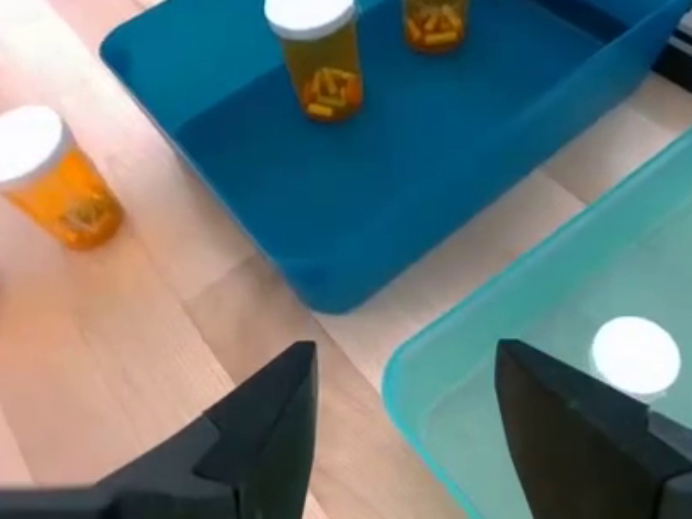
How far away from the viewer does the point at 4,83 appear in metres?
0.392

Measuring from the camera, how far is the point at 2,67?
0.401m

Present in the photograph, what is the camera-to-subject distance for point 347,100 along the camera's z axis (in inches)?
12.59

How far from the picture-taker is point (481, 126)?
312 mm

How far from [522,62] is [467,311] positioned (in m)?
0.206

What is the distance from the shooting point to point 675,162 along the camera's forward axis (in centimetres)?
22.5

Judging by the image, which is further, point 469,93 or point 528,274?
point 469,93

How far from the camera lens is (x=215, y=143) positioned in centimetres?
33.3

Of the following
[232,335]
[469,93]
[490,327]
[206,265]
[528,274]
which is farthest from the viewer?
[469,93]

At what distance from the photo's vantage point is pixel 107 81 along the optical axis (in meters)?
0.379

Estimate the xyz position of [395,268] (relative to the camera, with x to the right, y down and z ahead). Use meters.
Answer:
(0.023, 0.004, 0.260)

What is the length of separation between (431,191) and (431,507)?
0.125 m

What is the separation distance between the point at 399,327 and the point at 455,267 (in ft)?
0.136

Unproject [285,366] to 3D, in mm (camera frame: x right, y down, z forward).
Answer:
(-10, 17, 89)

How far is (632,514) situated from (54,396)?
26.8cm

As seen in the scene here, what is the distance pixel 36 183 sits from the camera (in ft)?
0.849

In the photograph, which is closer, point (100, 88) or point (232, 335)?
point (232, 335)

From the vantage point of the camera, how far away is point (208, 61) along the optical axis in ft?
1.085

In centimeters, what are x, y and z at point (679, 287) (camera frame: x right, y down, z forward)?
(15.2, 1.3, 24.9)

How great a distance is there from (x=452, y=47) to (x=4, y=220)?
0.285 meters

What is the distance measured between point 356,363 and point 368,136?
135 millimetres

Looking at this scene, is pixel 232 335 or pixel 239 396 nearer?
pixel 239 396

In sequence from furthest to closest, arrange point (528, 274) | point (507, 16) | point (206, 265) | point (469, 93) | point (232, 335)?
1. point (507, 16)
2. point (469, 93)
3. point (206, 265)
4. point (232, 335)
5. point (528, 274)
